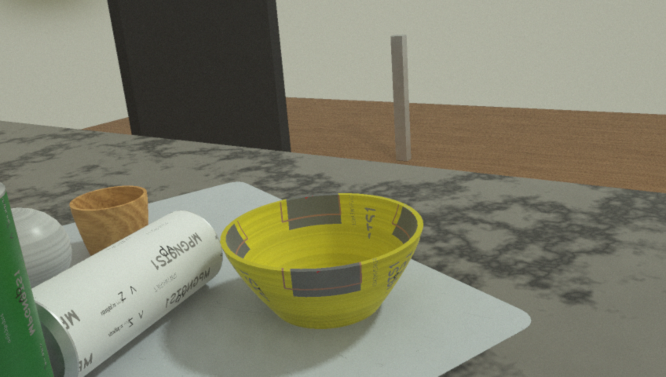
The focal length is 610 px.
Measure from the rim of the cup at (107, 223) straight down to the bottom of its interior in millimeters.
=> 37
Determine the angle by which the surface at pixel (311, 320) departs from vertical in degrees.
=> 34
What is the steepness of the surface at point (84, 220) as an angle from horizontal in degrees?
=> 84
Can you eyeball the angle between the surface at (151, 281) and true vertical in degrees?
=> 21
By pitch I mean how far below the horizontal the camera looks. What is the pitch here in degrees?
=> 18
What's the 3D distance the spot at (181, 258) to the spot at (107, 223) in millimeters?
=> 119
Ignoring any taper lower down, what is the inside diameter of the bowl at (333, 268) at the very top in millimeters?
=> 115
